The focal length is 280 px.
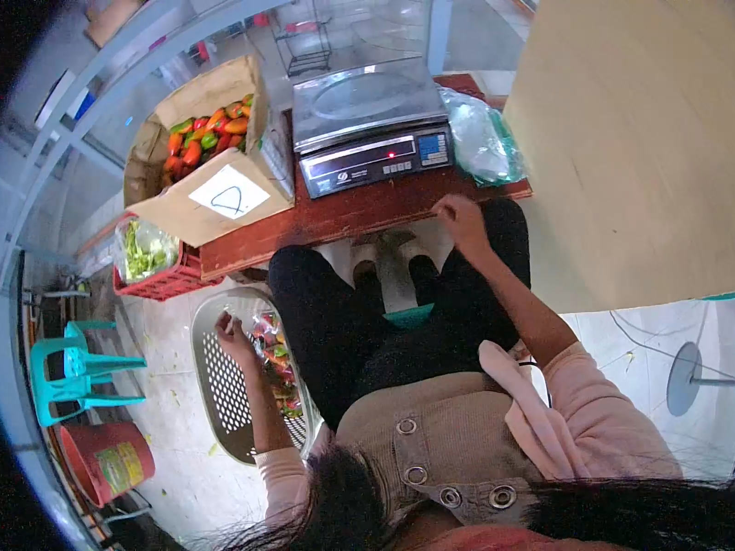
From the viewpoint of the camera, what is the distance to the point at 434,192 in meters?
0.609

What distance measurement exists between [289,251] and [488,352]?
45.8 cm

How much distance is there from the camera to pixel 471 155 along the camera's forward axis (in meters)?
0.585

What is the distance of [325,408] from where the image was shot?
49.7 centimetres

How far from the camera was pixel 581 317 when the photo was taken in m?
0.894

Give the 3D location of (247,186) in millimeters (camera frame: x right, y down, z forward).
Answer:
(-239, -171, 501)

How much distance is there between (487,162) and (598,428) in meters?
0.592

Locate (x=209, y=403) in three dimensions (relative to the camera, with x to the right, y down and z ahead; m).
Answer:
(-0.439, 0.342, 0.624)

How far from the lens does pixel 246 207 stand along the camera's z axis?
0.556 meters

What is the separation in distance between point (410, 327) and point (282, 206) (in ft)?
1.294

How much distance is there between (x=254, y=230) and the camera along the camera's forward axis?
2.108 feet

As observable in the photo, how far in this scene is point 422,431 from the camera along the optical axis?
0.240 meters

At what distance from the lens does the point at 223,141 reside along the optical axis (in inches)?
22.13

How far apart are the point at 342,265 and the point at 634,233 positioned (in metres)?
0.863

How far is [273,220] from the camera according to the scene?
25.35 inches

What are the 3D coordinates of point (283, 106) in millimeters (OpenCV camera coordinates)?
(-210, -390, 558)
